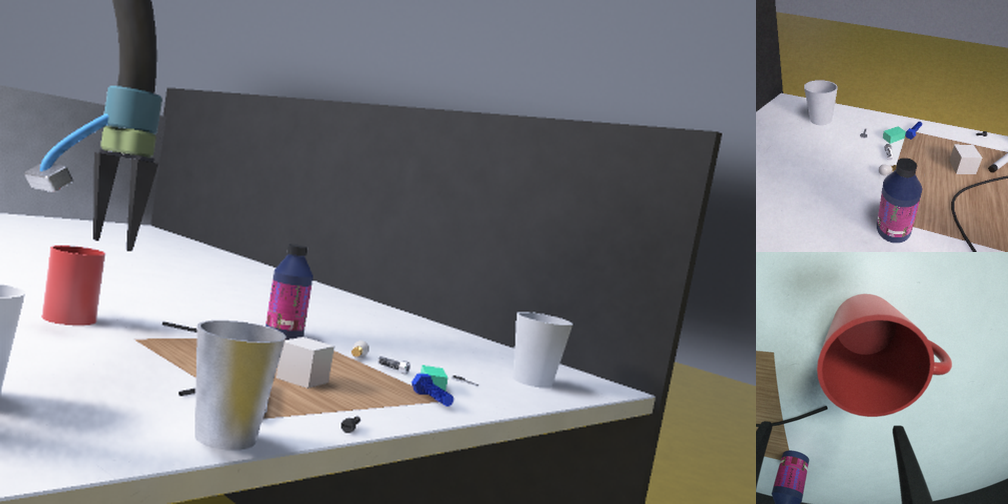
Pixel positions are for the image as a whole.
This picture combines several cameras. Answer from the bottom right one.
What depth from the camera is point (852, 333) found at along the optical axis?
18.3 centimetres

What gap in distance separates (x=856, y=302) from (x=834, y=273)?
57mm

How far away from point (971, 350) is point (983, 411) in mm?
157

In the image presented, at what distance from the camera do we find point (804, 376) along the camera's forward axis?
208 millimetres

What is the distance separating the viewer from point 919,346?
12.1 centimetres

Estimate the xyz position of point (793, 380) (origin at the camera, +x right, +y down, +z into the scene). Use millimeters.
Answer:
(-118, 3, 209)

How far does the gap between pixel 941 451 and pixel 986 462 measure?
0.977ft

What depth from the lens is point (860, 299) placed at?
13.2cm

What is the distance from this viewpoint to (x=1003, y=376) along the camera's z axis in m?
0.264

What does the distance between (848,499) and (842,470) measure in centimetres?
26.0

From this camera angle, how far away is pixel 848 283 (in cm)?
15.6

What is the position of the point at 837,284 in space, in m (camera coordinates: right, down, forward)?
(-0.042, -0.096, 0.154)

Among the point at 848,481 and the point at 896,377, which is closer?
the point at 896,377

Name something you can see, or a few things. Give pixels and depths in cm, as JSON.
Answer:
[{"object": "mug", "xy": [876, 358], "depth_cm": 18.9}, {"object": "bottle", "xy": [790, 478], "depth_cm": 25.1}]

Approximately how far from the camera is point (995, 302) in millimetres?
187

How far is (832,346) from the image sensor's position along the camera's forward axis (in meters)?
0.145
